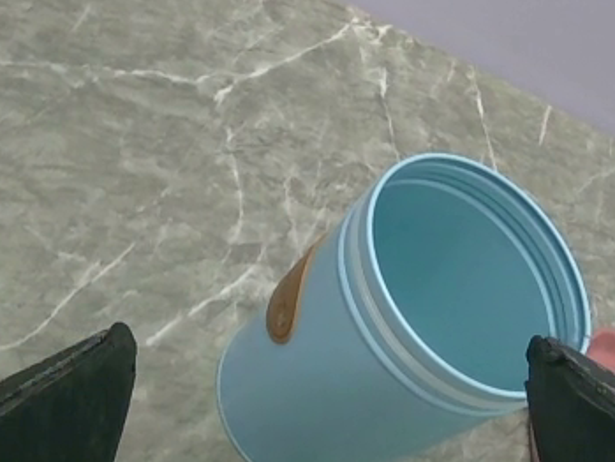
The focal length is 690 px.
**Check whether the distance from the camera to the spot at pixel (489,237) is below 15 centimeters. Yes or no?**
no

